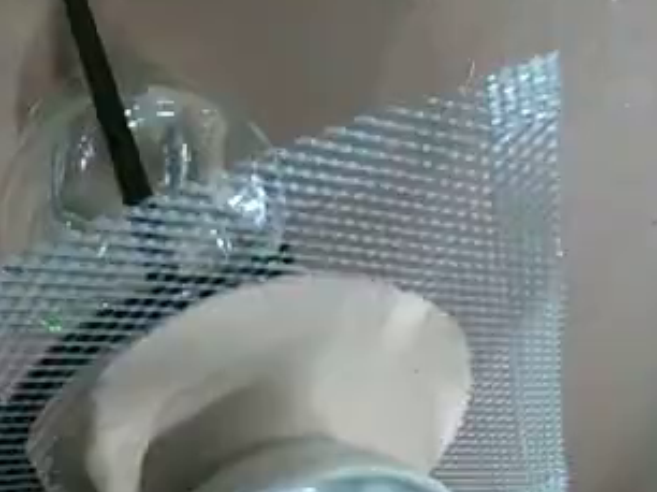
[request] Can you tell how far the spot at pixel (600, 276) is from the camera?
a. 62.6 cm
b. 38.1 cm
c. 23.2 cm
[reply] b.
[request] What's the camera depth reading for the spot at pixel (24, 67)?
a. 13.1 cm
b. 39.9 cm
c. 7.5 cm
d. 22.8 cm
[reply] d.
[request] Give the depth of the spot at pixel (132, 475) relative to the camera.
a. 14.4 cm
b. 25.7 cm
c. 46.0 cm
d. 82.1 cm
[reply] a.
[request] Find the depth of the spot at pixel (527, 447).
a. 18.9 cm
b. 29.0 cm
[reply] a.
